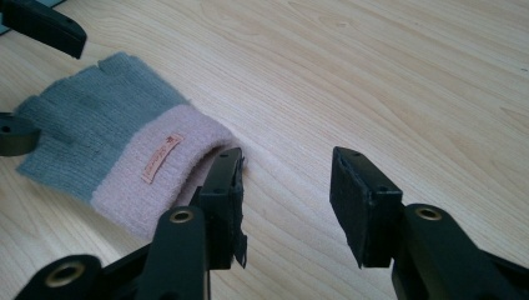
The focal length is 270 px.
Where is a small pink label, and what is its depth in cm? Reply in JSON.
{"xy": [174, 140], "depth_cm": 15.8}
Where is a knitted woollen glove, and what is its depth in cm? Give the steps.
Location: (135, 109)
Endpoints: (73, 196), (159, 77)
Apparent size = sqrt((159 - 73)^2 + (196 - 77)^2) = 147 px
Actual size: about 10.9 cm
Distance from the camera = focal length * actual size / apparent size = 270 * 10.9 / 147 = 20.0 cm
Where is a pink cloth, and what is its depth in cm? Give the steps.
Location: (131, 201)
Endpoints: (121, 225), (200, 114)
Apparent size = sqrt((200 - 121)^2 + (225 - 114)^2) = 136 px
Actual size: about 7.8 cm
Distance from the camera = focal length * actual size / apparent size = 270 * 7.8 / 136 = 15.5 cm
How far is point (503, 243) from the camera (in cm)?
17.2
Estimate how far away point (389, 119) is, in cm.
21.7
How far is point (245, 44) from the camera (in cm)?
25.6
